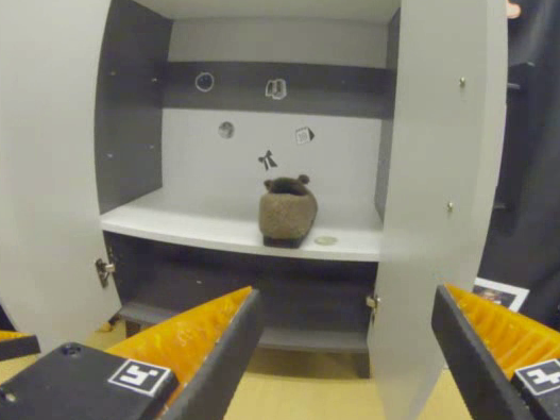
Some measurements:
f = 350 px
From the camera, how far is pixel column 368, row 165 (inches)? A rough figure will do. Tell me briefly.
From where the picture was taken, pixel column 368, row 165 is about 28 inches away.
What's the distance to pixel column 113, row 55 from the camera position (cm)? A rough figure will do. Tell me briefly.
The range from the camera to pixel column 113, row 55 is 48 centimetres.
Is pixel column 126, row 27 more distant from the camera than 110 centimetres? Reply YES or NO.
NO
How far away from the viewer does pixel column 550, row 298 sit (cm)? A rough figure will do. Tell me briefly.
From where the picture was taken, pixel column 550, row 298 is about 96 centimetres away.
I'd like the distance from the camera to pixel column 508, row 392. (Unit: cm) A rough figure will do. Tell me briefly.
Pixel column 508, row 392 has a depth from the camera of 7 centimetres.
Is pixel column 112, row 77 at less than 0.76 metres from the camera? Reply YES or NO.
YES
